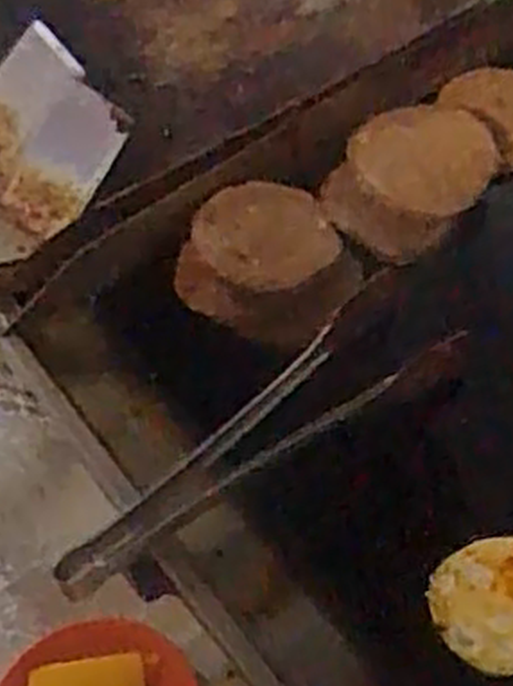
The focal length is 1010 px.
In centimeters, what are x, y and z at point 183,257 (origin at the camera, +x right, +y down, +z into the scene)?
(-4.7, -5.5, 67.7)

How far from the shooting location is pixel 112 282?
2.253 feet

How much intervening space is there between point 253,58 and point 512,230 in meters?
0.290

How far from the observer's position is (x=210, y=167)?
0.713 m

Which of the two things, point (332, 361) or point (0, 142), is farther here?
point (0, 142)

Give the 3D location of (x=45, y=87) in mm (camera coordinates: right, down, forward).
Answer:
(-149, -181, 765)

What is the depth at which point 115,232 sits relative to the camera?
700 millimetres

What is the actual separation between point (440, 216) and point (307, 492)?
0.223 m

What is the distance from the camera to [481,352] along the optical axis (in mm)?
632

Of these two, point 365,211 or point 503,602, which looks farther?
point 365,211

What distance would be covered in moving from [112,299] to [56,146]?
13.7cm

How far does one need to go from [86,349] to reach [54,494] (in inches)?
6.50

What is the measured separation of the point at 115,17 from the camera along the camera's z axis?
882mm

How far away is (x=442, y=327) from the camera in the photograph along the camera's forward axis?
0.639 meters

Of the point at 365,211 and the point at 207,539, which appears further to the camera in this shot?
the point at 365,211

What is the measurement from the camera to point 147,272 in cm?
68.2

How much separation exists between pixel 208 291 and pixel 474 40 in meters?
0.301

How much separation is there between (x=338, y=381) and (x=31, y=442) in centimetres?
30.3

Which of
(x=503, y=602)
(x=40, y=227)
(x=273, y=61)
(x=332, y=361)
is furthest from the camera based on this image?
(x=273, y=61)

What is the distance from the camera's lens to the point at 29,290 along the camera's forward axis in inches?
28.42

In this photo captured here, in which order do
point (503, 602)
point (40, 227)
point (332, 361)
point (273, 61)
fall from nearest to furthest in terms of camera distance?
1. point (503, 602)
2. point (332, 361)
3. point (40, 227)
4. point (273, 61)

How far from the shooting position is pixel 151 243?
0.689 metres

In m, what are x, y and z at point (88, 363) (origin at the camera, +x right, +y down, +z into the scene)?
(-0.110, 0.015, 0.680)
